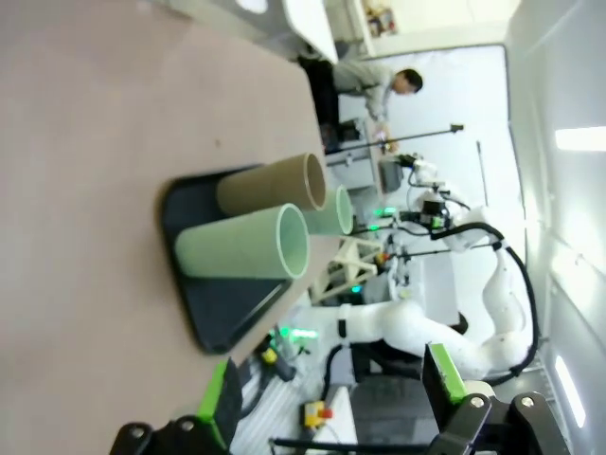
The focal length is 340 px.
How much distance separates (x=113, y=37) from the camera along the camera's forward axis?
0.32m

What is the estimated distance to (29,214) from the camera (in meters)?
0.24

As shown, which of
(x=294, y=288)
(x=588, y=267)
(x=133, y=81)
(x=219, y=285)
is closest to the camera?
(x=133, y=81)

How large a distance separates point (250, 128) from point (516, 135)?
3.53m

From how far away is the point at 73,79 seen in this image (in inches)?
10.74

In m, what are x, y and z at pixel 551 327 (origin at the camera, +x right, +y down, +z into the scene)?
(2.890, 1.043, 3.042)

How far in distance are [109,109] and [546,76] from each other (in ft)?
11.26

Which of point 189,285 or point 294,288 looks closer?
point 189,285

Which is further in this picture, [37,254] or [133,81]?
[133,81]

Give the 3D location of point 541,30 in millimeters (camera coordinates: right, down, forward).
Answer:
(2174, -1813, 2096)

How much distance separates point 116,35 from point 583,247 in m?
3.42

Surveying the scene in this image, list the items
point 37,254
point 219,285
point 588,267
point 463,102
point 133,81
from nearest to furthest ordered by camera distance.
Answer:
1. point 37,254
2. point 133,81
3. point 219,285
4. point 588,267
5. point 463,102

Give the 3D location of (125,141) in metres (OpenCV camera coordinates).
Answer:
(-0.191, -0.105, 0.343)

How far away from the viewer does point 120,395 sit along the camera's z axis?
0.30 meters

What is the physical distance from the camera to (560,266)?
2.80 metres

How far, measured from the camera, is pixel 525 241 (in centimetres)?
332.7

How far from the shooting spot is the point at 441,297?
2.57 metres

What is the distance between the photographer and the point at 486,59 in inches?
115.14

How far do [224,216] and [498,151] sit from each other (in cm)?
357.2

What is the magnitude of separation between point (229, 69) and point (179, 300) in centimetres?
41.0

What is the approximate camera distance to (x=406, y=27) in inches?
136.37

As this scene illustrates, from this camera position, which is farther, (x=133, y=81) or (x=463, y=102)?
(x=463, y=102)

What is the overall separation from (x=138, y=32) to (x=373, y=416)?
3716 millimetres
